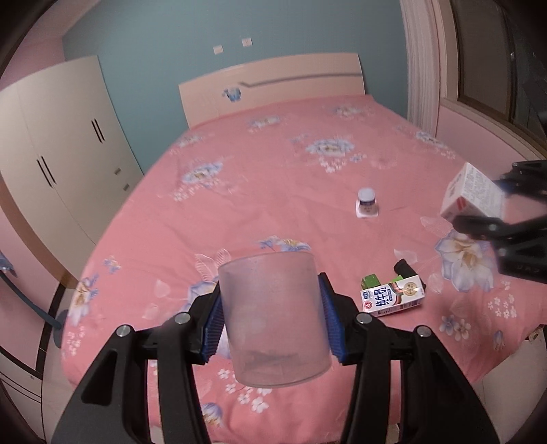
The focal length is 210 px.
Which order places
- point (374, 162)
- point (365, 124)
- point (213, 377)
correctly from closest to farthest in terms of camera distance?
point (213, 377) < point (374, 162) < point (365, 124)

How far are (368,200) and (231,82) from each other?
1.822 metres

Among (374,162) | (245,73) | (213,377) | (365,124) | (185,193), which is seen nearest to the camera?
(213,377)

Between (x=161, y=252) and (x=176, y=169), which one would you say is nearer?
(x=161, y=252)

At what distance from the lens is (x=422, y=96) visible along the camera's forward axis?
4.375 feet

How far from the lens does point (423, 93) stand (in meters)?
1.291

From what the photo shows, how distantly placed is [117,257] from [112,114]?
84.66 inches

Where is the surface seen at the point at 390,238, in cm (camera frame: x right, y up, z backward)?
(28.7, -2.8, -47.0)

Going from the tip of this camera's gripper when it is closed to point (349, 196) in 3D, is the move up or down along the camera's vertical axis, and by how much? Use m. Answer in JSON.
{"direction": "up", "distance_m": 0.129}

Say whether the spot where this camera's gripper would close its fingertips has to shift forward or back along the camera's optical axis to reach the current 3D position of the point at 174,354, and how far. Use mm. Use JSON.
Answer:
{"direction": "back", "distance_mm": 75}

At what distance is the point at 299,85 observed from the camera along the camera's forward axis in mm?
1639

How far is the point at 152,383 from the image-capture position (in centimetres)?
28.5

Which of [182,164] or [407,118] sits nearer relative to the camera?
[182,164]

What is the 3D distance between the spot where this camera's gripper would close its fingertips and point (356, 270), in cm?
35.4

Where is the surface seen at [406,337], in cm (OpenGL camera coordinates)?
(5.4, -4.6, -6.5)

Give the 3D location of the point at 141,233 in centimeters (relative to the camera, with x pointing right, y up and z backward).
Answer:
(-51.0, -2.4, -67.4)

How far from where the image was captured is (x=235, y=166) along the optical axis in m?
0.909

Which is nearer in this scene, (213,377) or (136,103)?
(213,377)

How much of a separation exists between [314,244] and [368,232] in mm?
147

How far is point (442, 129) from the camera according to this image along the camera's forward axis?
4.401 feet

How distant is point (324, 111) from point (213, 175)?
39.45 inches

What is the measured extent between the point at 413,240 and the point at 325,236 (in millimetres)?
233

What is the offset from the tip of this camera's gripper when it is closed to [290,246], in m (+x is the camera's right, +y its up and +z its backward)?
(0.036, -0.013, -0.373)

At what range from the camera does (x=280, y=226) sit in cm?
56.8

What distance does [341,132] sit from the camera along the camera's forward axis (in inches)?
39.64

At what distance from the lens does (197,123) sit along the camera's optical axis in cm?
183.7

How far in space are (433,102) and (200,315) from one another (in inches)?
86.46
